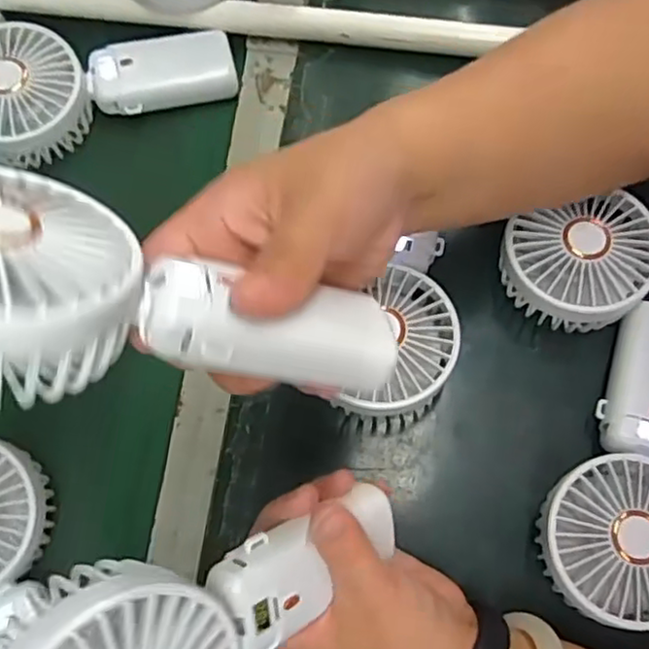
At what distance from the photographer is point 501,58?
1.083 feet

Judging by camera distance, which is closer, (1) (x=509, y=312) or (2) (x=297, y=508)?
(2) (x=297, y=508)

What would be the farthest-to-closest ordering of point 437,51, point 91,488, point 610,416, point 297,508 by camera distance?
1. point 437,51
2. point 91,488
3. point 610,416
4. point 297,508

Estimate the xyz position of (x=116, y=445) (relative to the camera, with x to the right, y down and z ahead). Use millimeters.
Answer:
(-129, 78, 410)

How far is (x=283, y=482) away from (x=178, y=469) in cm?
6.3

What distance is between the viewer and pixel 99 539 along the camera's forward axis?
385mm

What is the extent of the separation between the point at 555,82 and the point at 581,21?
0.04m

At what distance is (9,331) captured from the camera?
0.19 meters

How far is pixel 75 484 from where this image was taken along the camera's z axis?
0.40 meters

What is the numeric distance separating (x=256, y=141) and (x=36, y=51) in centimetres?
14.9

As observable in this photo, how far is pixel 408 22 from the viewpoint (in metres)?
0.46

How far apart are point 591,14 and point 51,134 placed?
327 millimetres

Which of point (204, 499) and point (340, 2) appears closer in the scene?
point (204, 499)

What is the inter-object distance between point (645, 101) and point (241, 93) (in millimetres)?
263

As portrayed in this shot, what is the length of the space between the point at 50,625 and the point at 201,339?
0.10m

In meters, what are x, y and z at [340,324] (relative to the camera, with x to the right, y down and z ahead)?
(0.007, 0.002, 0.250)

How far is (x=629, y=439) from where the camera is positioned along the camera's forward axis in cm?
35.2

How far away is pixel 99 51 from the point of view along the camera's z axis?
46.6 cm

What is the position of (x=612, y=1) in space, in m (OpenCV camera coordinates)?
(0.146, -0.160, 0.346)

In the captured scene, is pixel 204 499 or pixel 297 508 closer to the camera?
pixel 297 508

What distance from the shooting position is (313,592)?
0.871ft

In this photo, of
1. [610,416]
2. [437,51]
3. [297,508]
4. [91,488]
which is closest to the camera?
[297,508]

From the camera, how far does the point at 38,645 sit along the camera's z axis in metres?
0.19
